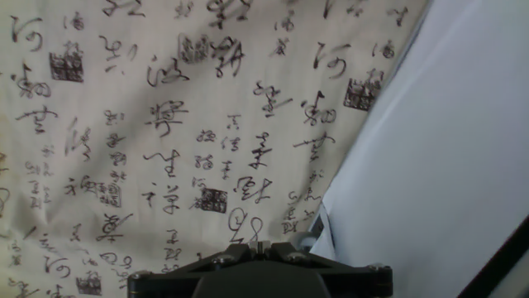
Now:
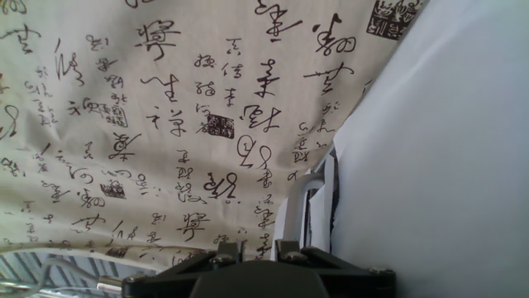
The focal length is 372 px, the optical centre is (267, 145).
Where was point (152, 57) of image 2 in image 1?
[159, 134]
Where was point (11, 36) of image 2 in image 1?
[27, 117]
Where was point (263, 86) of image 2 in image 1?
[257, 157]
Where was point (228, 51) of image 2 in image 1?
[228, 126]
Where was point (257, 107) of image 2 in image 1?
[250, 178]
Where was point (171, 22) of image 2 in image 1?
[181, 102]
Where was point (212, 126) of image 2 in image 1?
[205, 200]
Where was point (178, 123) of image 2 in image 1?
[172, 200]
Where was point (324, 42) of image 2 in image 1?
[311, 114]
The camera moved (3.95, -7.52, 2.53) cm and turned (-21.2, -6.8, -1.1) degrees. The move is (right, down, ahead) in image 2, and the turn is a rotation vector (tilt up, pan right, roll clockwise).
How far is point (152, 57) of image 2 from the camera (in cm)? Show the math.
Same point in image 1: (159, 134)
Lens distortion: small
With the camera's turn undone = (159, 134) rotated by (21.2, 6.8, 1.1) degrees = (201, -12)
Disparity in y = -12 - 57 = -69 px
Pixels from centre = -12 - 145 = -157 px
Depth = (focal length × move down - pixels from centre × move ahead) / disparity = (372 × (-7.52) - (-157) × 2.53) / (-69) = (-2797.44 - (-397.21)) / (-69) = -2400.23 / (-69) = 34.8 cm
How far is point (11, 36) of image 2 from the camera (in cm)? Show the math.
Same point in image 1: (27, 117)
Lens distortion: small
With the camera's turn undone = (27, 117) rotated by (21.2, 6.8, 1.1) degrees = (67, -30)
Disparity in y = -30 - 36 = -66 px
Pixels from centre = -30 - 145 = -175 px
Depth = (focal length × move down - pixels from centre × move ahead) / disparity = (372 × (-7.52) - (-175) × 2.53) / (-66) = (-2797.44 - (-442.75)) / (-66) = -2354.69 / (-66) = 35.7 cm
